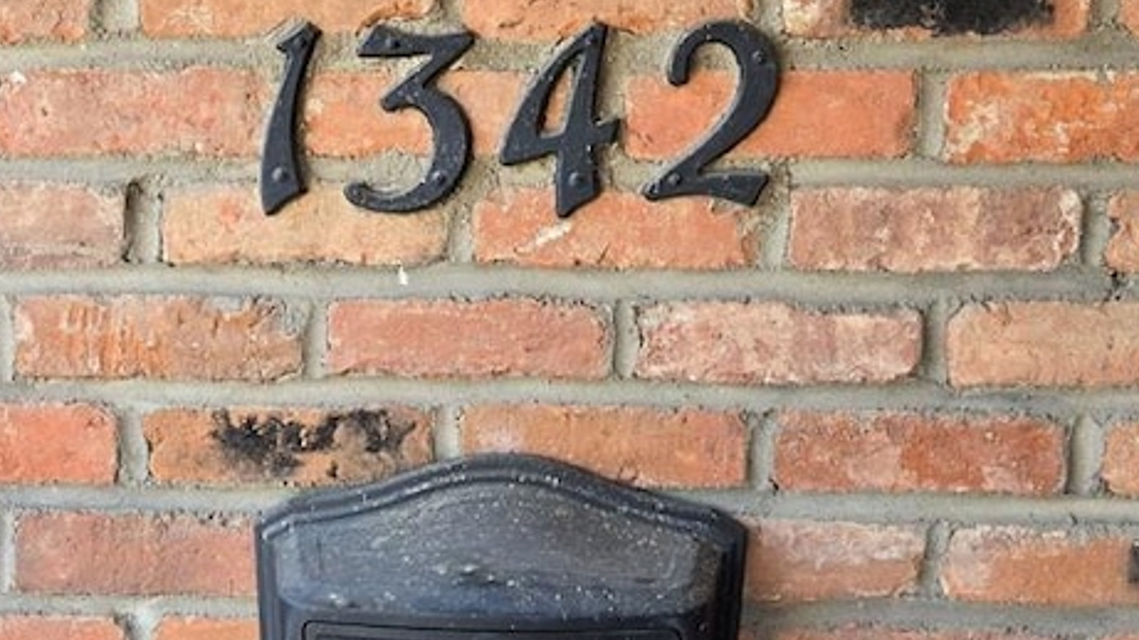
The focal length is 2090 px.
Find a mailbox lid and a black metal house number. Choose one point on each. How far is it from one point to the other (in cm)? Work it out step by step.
Mailbox lid: pixel (497, 549), depth ≈ 131.1 cm
Black metal house number: pixel (537, 117), depth ≈ 133.3 cm
Offset across the image ≈ 27.4 cm
Depth offset = 133.3 - 131.1 = 2.2 cm
Straight-line distance = √(offset across the image² + depth offset²) = √(27.4² + 2.2²) = 27.5 cm
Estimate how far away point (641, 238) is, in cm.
134.2
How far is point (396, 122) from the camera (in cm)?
133.9
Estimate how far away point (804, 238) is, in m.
1.34
